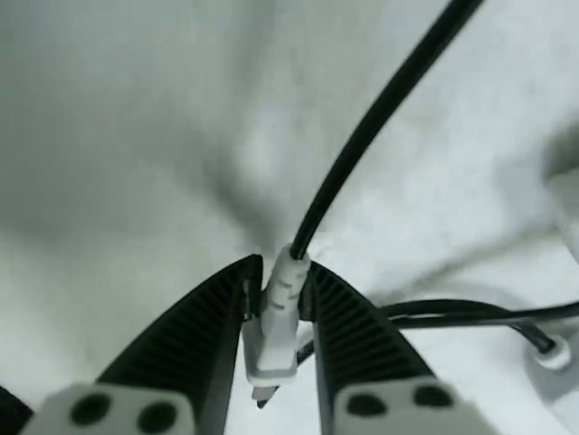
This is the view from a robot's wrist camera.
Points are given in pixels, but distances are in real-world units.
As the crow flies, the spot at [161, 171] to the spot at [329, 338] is 7.0 cm.
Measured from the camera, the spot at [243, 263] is 12.4 cm away.
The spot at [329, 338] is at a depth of 9.5 cm.
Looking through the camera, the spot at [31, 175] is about 12.8 cm away.
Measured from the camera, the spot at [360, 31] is 10.4 cm away.
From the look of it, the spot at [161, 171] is 12.5 cm from the camera.
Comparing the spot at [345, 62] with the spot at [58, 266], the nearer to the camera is the spot at [345, 62].
